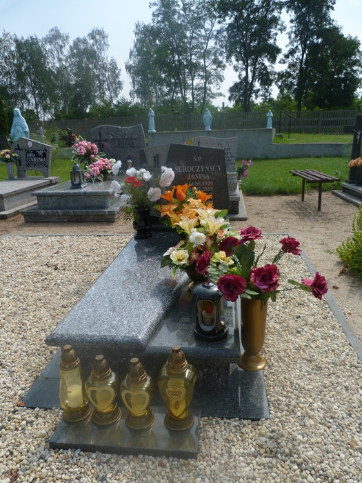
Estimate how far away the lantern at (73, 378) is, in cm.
142.4
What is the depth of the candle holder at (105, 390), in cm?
125.4
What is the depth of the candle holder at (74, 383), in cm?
142.4
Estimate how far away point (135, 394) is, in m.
1.321
